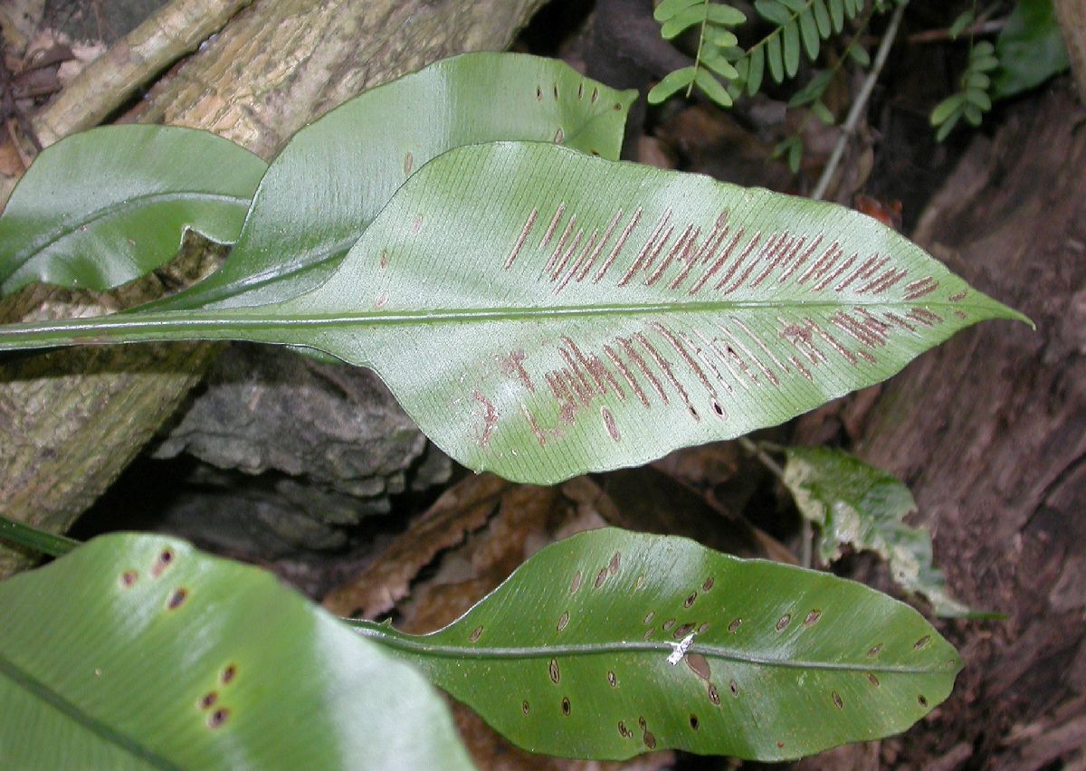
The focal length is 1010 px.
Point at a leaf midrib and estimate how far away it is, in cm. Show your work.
Pixel: (625, 646)
Opposite edges: (357, 629), (943, 668)
Size in the image = sqrt((943 - 357)^2 + (668 - 629)^2) = 587 px
Actual size ≈ 14.0 cm
Depth = focal length * actual size / size in the image = 1010 * 14.0 / 587 = 24.1 cm
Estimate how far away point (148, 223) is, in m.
0.24
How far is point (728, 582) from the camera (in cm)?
23.8
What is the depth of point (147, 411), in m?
0.28
